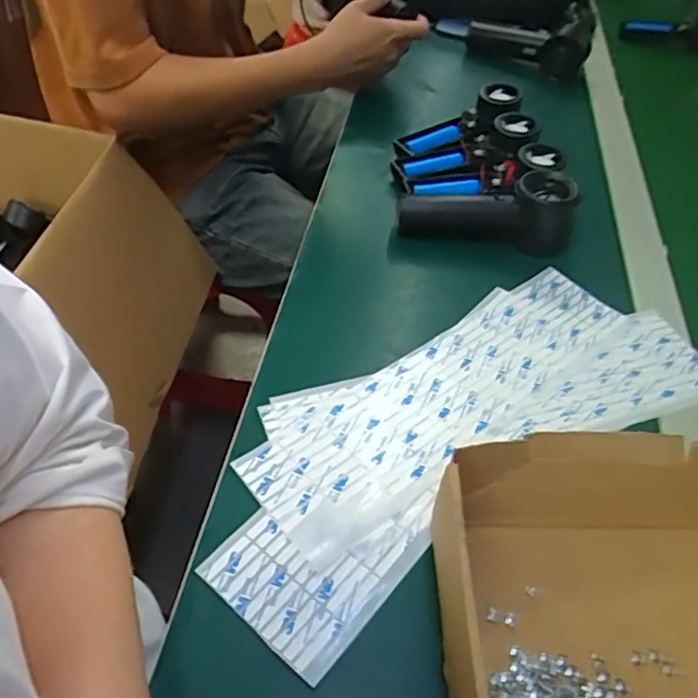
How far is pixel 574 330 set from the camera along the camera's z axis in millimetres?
520

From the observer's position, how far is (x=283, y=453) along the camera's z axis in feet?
1.362

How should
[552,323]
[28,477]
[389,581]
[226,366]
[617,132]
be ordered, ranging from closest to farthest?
1. [28,477]
2. [389,581]
3. [552,323]
4. [617,132]
5. [226,366]

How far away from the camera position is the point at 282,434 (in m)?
0.427

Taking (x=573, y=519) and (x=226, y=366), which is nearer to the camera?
(x=573, y=519)

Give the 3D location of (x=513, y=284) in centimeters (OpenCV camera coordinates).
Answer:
(14.8, -5.8, 55.7)

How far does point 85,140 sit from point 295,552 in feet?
2.169

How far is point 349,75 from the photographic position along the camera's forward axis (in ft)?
2.459

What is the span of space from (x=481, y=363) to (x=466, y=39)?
24.96 inches

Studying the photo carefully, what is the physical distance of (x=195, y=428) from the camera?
1.254m

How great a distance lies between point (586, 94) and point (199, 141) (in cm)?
54.0

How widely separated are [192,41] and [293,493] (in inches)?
22.20

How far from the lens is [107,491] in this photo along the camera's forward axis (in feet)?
1.134

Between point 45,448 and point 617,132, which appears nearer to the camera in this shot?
point 45,448

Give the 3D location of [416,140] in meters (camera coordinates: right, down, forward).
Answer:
(0.072, -0.223, 0.663)

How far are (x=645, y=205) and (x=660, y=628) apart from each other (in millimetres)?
615

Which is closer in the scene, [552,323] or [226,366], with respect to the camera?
[552,323]

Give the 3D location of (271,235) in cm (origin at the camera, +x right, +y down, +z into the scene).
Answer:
(-10.8, -15.8, 86.2)

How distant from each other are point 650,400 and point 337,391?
0.239 meters

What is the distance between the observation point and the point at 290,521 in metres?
0.382

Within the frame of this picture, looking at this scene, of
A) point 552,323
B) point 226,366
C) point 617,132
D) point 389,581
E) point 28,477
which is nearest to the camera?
point 28,477

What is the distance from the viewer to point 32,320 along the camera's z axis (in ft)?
1.143

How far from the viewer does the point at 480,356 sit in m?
0.489
